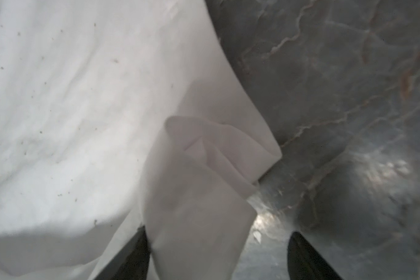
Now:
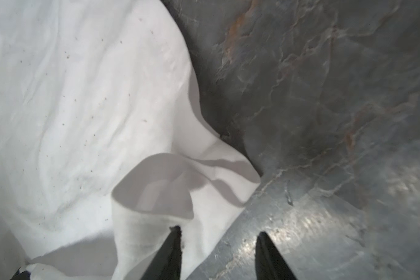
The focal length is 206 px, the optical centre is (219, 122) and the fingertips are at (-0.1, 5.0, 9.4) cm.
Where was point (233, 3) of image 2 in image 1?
out of view
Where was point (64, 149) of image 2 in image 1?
[4, 103]
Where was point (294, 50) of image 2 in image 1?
out of view
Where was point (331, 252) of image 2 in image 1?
[358, 234]
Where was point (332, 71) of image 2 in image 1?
out of view
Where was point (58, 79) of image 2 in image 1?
out of view
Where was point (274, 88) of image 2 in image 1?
[306, 10]
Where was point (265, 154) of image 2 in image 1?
[283, 106]
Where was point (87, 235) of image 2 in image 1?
[35, 215]
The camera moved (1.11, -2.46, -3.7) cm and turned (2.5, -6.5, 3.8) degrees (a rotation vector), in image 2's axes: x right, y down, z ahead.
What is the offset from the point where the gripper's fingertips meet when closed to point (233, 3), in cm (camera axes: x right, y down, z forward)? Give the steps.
Same point in image 1: out of view, so can't triangulate
Depth by eye ~ 12.5 cm
Right of the camera ~ 0.8 cm
Down from the camera ~ -6.8 cm
Offset = (right, down, depth) - fingertips = (0.8, -6.8, 12.5) - (-0.1, 5.0, 9.4) = (0.9, -11.8, 3.1) cm
Between the fingers? no
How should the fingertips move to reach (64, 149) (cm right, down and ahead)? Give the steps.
Same point in image 1: (4, 103)
Lens distortion: small, but non-square pixels can throw off triangulation
Depth by eye ~ 23.6 cm
Right of the camera ~ -17.8 cm
Down from the camera ~ 2.9 cm
Offset = (right, down, depth) - fingertips = (-17.8, 2.9, 23.6) - (-0.1, 5.0, 9.4) = (-17.7, -2.1, 14.2) cm
Between the fingers? no
